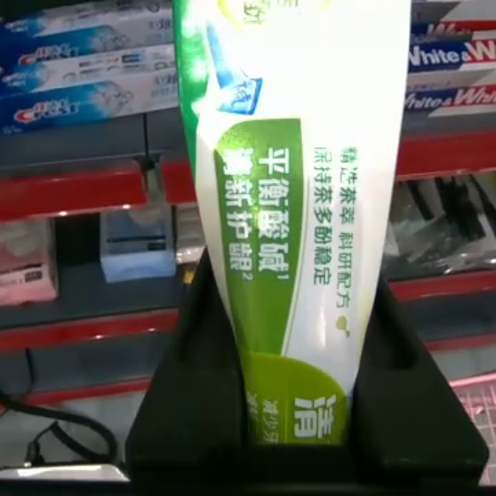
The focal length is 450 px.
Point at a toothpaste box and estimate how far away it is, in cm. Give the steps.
Pixel: (493, 70)
Edge pixels: (488, 32), (494, 111)
Apparent span = sqrt((494 - 488)^2 + (111 - 32)^2) = 79 px
Physical span: about 6.6 cm
Distance from the camera = focal length * physical span / apparent span = 450 * 6.6 / 79 = 37.6 cm
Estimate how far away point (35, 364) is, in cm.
110.4
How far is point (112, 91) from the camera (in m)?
0.365
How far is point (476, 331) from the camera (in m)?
1.147
